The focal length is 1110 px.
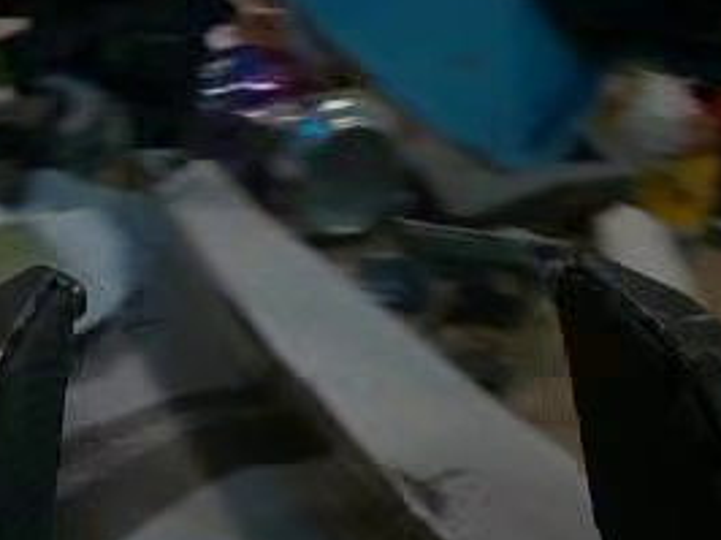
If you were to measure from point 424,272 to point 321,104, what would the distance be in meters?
0.080

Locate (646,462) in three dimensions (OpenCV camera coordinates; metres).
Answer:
(0.023, 0.015, 0.093)

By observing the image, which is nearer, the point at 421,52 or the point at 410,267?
the point at 421,52

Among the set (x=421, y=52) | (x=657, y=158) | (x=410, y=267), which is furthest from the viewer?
(x=657, y=158)

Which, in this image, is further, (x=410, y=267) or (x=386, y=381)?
(x=410, y=267)

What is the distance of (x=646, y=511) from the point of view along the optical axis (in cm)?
9.2

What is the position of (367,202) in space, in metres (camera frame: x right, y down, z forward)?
(0.002, -0.028, 0.446)

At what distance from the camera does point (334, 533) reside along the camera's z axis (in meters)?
0.276

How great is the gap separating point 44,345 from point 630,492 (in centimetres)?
5.1

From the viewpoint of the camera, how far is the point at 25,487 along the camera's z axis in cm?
8.5

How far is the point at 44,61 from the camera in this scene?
485 millimetres

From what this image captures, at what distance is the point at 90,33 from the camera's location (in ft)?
1.631

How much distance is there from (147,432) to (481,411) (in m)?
0.099

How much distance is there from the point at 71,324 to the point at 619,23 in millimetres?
151

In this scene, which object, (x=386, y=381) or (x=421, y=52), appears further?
(x=386, y=381)

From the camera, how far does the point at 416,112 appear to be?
226 millimetres

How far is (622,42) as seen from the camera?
0.223 m

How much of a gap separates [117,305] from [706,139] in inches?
12.51

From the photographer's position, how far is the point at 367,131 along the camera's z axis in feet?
1.427

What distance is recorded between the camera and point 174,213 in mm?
369

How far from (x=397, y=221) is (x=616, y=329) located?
14.14 inches

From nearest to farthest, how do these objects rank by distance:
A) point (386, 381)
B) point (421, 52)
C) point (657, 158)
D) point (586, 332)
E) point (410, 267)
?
point (586, 332)
point (421, 52)
point (386, 381)
point (410, 267)
point (657, 158)

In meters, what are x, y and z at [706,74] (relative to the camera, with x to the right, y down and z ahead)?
(0.066, -0.038, 0.217)
